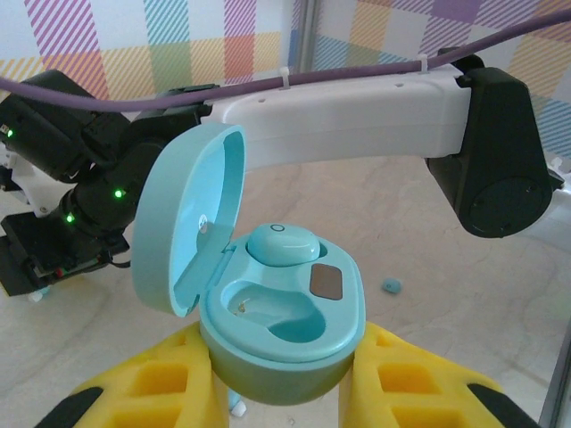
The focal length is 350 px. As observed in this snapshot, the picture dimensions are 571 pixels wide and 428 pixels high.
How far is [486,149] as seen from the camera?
22.6 cm

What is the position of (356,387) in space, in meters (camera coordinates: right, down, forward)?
(0.014, 0.031, 0.063)

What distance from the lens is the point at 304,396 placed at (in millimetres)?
72

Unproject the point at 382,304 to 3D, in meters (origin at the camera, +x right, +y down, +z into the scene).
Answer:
(0.122, 0.107, 0.417)

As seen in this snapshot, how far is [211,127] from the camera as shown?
0.277 ft

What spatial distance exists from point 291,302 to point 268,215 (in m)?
0.448

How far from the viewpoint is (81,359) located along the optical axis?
12.90 inches

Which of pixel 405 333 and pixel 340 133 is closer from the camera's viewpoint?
pixel 340 133

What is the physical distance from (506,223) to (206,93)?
241 mm

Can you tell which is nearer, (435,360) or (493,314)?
(435,360)

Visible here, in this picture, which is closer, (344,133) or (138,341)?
(344,133)

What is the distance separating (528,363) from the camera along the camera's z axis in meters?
0.373

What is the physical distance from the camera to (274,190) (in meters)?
0.589

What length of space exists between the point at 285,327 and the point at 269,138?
0.612ft

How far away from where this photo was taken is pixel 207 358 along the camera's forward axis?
0.069m

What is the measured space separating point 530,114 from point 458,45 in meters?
0.585

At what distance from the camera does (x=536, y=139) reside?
221mm

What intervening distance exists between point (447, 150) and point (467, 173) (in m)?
0.021

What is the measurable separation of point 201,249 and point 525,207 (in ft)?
0.814

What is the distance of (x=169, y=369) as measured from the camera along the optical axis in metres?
0.068

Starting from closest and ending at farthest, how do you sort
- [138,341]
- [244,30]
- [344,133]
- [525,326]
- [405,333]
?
1. [344,133]
2. [138,341]
3. [405,333]
4. [525,326]
5. [244,30]

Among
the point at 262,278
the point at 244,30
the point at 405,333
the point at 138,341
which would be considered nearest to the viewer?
the point at 262,278

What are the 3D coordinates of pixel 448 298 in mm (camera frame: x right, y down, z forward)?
(210, 104, 436)
